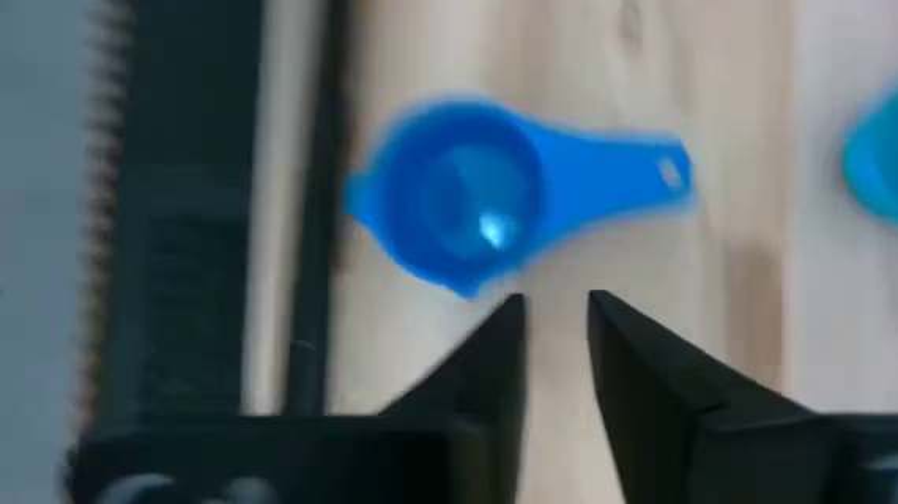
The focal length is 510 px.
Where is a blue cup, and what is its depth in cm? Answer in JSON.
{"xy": [457, 208], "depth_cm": 25.1}
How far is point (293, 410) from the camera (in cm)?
24.9
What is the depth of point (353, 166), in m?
0.269
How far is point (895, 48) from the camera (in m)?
0.248
